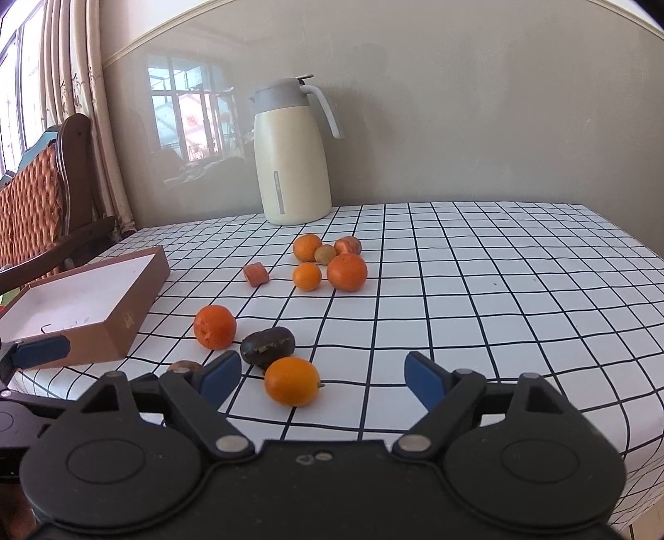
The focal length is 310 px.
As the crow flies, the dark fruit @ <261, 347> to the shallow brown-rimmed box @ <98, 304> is 326 mm.
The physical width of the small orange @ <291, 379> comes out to 36 mm.
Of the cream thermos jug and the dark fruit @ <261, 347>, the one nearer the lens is the dark fruit.
